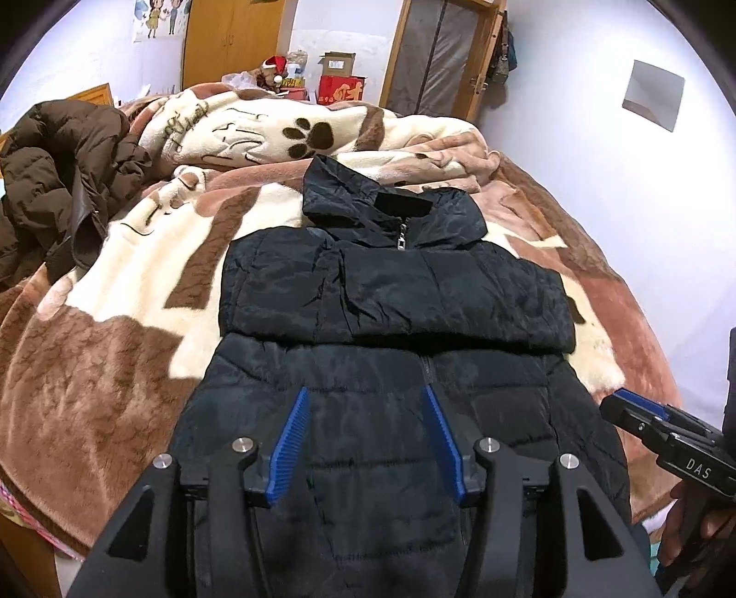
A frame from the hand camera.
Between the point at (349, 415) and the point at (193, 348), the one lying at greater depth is the point at (193, 348).
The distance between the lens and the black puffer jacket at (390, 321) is 30 centimeters.
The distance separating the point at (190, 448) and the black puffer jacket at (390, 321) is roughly 23 centimeters.
